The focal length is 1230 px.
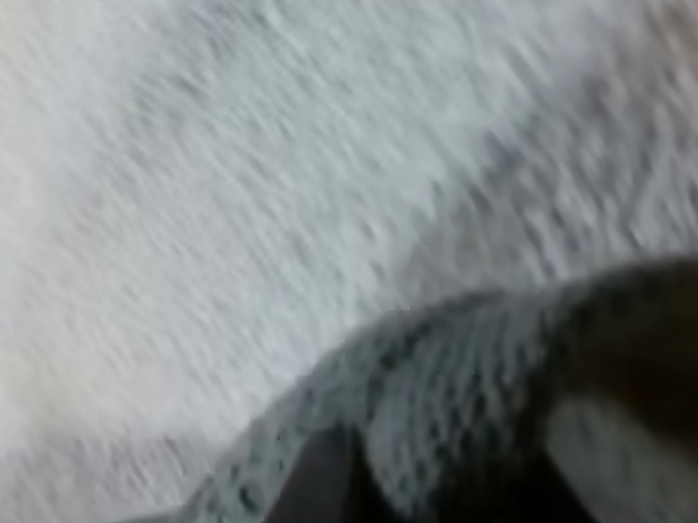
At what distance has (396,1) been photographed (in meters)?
0.183

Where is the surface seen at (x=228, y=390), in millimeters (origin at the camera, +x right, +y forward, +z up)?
(-27, 273, -28)

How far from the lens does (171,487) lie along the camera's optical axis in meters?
0.317

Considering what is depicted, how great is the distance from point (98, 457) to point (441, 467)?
0.265 metres

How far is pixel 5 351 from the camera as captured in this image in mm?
371

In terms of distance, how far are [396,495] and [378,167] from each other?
0.111 metres

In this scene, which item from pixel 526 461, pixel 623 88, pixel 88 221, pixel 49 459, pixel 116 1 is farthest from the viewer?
pixel 49 459

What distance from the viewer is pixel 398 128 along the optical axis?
19.4cm

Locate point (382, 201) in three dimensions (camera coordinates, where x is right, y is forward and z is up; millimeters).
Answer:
(6, 205, 10)

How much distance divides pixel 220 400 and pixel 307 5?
0.361 ft

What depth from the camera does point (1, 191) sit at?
324 mm

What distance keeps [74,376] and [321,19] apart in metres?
0.171

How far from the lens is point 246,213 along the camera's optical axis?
0.238 metres

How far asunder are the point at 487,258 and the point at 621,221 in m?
0.029

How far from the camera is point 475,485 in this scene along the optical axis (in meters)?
0.094

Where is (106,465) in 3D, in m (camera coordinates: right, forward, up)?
(-0.067, 0.345, -0.056)

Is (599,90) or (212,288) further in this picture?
(212,288)

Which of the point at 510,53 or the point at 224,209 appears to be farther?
the point at 224,209

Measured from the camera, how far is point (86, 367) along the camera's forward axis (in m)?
0.329

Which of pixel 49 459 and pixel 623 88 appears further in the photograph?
pixel 49 459

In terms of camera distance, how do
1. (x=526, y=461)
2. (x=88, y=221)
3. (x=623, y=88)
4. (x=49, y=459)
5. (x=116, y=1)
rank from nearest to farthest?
1. (x=526, y=461)
2. (x=623, y=88)
3. (x=116, y=1)
4. (x=88, y=221)
5. (x=49, y=459)

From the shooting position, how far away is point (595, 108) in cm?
16.3

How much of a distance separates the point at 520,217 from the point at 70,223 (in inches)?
5.94
